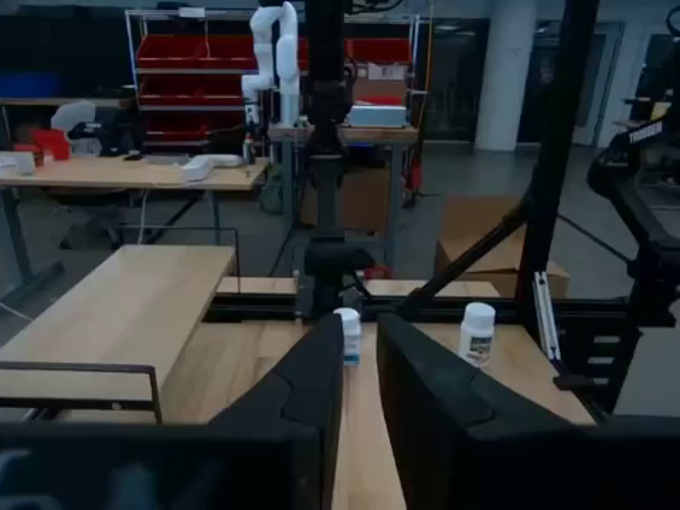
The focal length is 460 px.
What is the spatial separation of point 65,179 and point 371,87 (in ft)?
5.991

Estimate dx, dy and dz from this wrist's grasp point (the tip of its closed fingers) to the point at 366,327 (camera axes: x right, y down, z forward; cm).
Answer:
(4.0, 11.2, 72.6)

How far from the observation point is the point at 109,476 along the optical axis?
1.33 inches

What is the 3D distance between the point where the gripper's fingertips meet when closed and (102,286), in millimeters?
610

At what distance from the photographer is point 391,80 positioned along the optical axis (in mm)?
2905

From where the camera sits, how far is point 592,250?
11.607 ft

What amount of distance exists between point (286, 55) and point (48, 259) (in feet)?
7.443

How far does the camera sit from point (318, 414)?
0.201 feet

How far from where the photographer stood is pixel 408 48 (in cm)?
435.9

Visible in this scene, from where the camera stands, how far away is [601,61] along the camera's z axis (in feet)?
18.491

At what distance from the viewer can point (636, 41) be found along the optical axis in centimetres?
548.7

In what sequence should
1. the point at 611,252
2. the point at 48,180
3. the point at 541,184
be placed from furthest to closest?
the point at 611,252, the point at 48,180, the point at 541,184

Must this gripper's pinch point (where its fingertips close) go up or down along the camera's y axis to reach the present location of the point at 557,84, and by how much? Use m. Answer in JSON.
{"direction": "up", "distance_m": 0.281}

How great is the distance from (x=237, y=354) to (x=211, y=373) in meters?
0.061

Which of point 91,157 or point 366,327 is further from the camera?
point 91,157

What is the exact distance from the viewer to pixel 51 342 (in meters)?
0.492

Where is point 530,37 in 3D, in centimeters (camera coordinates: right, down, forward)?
(221.9, -253.7, 541.3)

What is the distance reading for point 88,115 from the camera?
10.259 ft

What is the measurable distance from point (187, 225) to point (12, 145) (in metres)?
2.090

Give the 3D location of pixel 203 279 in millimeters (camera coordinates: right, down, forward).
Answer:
(-197, 36, 653)

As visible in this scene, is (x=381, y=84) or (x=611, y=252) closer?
(x=381, y=84)

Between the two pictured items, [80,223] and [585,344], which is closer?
[585,344]

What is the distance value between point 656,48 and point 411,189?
3643mm

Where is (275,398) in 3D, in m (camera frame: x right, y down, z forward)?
(-0.009, 0.021, 0.065)

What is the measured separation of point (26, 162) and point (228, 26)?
2795 millimetres

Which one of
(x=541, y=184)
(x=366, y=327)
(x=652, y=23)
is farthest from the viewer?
(x=652, y=23)

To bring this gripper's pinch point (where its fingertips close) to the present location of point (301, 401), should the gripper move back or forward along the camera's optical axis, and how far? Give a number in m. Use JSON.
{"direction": "back", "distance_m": 0.045}
